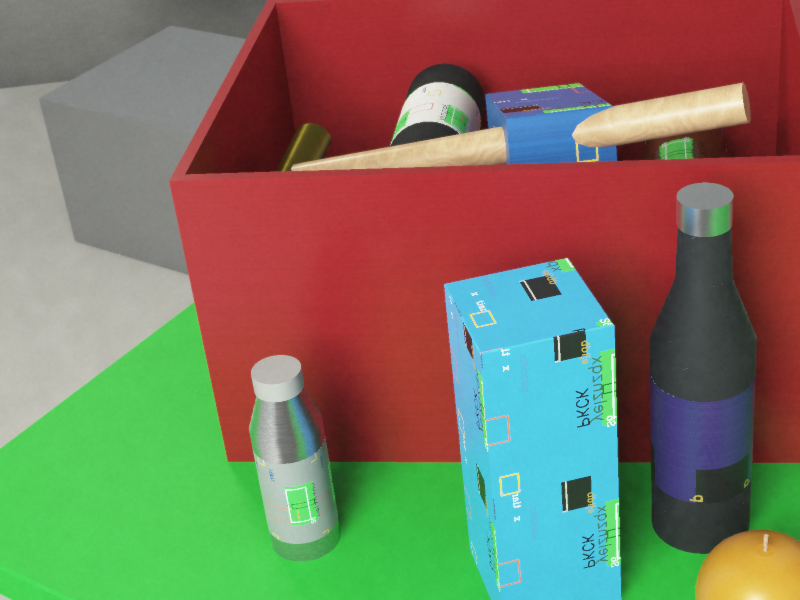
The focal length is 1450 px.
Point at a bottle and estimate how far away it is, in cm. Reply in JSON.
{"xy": [292, 462], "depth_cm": 86.7}
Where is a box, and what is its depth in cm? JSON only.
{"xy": [537, 432], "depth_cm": 77.1}
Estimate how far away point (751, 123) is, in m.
1.131
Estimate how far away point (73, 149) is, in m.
2.650
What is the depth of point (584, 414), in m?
0.772
